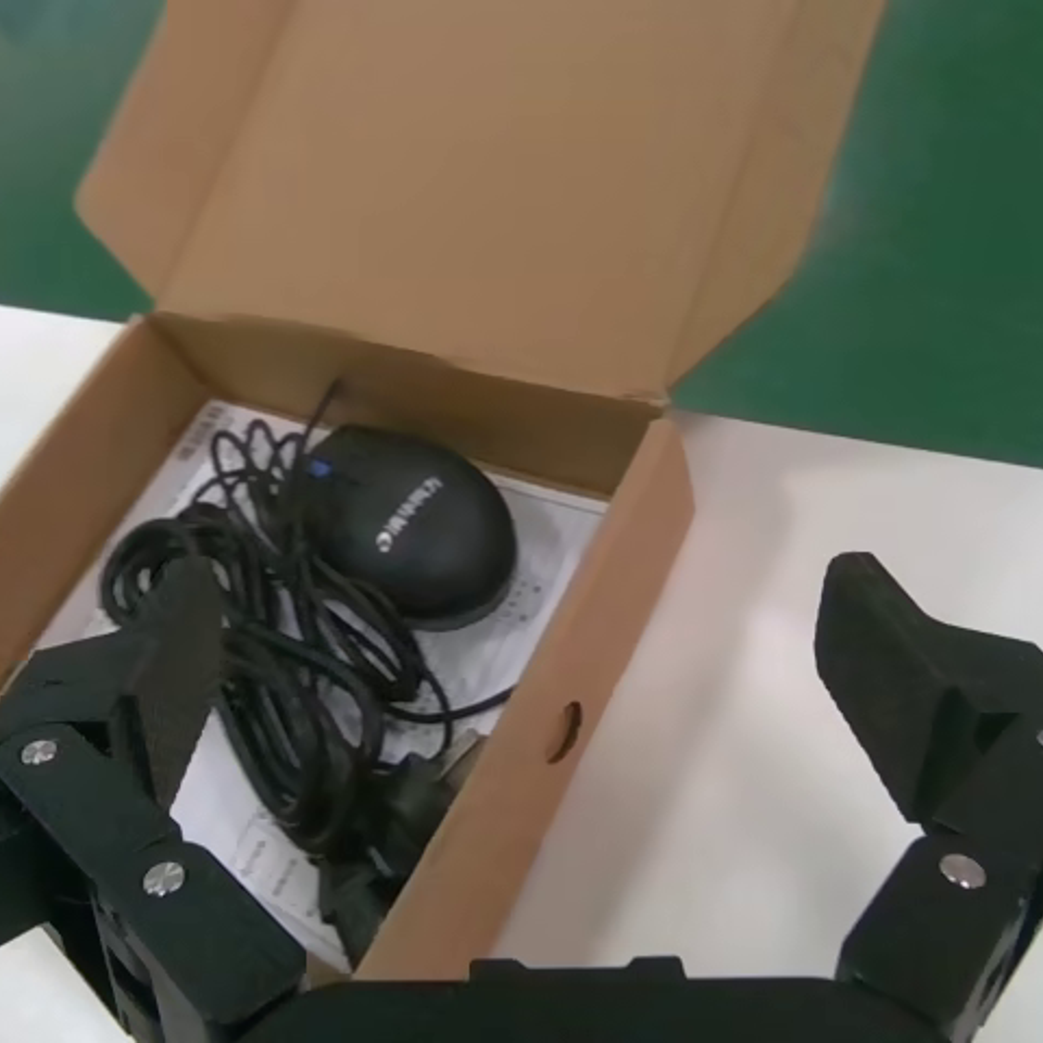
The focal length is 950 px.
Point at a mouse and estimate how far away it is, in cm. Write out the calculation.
Position in the image: (407, 522)
Endpoints: (363, 581), (459, 455)
Apparent span = √((459 - 363)² + (581 - 455)²) = 158 px
Actual span ≈ 4.9 cm
Depth = focal length · actual span / apparent span = 950 · 4.9 / 158 = 29.5 cm
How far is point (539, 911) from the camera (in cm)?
25.4
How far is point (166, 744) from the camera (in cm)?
12.3
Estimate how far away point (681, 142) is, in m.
0.282
